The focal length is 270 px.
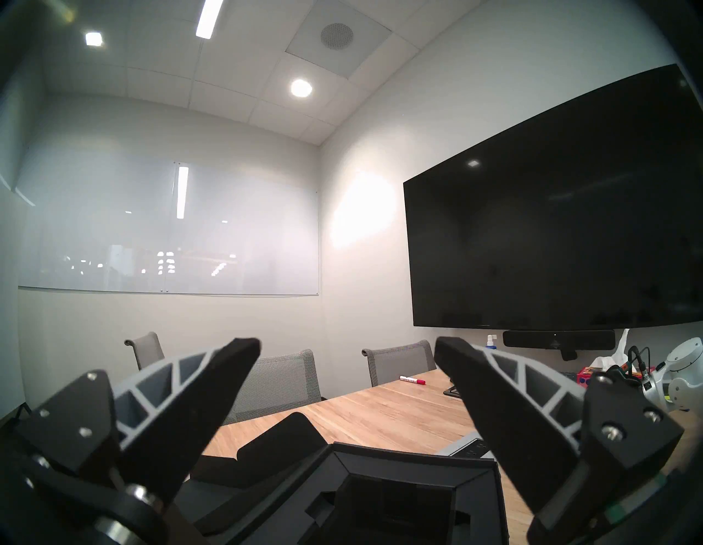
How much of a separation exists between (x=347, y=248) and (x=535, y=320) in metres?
1.733

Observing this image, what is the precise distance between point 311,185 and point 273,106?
89.8 centimetres

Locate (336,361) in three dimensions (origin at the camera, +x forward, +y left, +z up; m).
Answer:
(2.643, 0.127, -0.920)

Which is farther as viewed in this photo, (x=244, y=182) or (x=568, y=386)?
(x=244, y=182)

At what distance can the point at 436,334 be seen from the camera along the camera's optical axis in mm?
1678

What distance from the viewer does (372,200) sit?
2.260 metres

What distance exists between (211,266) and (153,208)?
0.722m

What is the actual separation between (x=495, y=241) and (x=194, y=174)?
2.552 metres

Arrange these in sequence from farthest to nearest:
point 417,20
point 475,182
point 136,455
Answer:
point 417,20, point 475,182, point 136,455

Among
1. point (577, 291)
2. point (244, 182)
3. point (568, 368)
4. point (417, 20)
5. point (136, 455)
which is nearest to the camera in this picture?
point (136, 455)

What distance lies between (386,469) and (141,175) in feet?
9.236

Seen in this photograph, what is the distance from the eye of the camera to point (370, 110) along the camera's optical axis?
2335 mm

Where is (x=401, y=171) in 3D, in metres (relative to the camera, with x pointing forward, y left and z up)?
(1.984, -0.396, 0.742)

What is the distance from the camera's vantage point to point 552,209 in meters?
1.030

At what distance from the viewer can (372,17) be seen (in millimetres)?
1580

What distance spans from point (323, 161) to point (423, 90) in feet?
4.894

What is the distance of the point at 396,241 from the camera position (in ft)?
6.582

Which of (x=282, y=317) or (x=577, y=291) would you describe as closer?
(x=577, y=291)

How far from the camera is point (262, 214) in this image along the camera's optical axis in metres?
2.686

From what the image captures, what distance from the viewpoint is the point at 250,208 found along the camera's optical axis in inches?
103.38

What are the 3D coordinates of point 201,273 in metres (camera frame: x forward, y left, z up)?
(2.296, 1.325, -0.030)

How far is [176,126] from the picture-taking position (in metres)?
2.299
